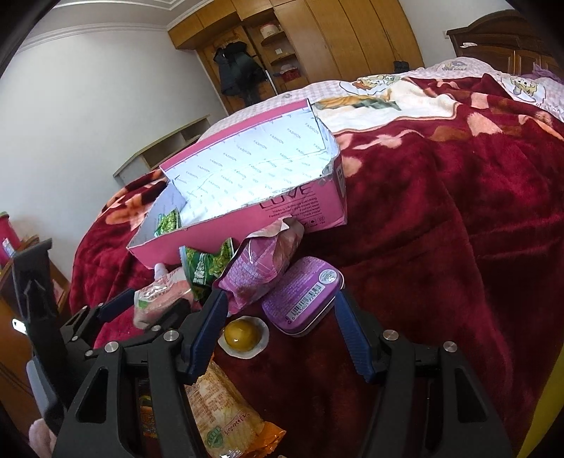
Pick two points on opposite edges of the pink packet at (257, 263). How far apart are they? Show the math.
Actual size ≈ 3.0 cm
Edge pixels: (238, 249), (279, 278)
Apparent size = √((279 − 238)² + (278 − 249)²) = 50 px
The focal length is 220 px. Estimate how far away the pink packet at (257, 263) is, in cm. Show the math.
Distance from the camera = focal length × actual size / apparent size = 220 × 3.0 / 50 = 13.2 cm
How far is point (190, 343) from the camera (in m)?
0.063
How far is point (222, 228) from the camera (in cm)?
19.5
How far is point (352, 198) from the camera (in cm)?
20.4
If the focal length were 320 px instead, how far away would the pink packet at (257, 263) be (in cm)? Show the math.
Distance from the camera = focal length × actual size / apparent size = 320 × 3.0 / 50 = 19.2 cm
